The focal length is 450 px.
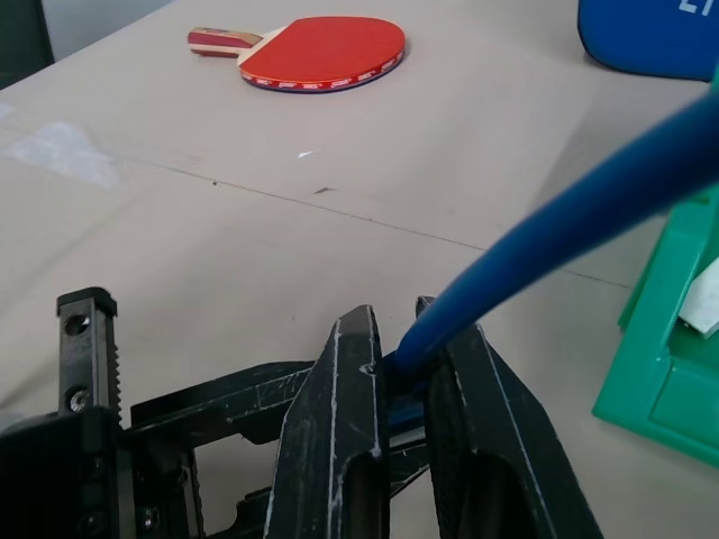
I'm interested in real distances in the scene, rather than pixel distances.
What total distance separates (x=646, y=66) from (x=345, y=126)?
0.712ft

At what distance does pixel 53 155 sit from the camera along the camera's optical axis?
1.200 feet

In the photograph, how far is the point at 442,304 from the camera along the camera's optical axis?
0.067 metres

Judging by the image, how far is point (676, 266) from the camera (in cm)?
13.5

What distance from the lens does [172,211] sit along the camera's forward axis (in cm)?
28.8

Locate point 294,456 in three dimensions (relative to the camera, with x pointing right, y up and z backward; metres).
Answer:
(-0.008, -0.025, -0.059)

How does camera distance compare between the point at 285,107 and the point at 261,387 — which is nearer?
the point at 261,387

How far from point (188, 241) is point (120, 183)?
0.334ft

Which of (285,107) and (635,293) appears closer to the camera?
(635,293)

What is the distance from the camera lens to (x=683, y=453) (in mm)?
142

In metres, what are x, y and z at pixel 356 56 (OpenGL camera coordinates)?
(0.002, 0.183, -0.379)

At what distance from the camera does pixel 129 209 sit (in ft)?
0.971

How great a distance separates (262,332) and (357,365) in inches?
5.82

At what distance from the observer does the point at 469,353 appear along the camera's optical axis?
7.2cm

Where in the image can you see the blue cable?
(561, 213)

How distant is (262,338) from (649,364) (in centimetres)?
15.3

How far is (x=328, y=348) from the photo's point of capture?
0.075 m

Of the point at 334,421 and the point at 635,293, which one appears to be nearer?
the point at 334,421
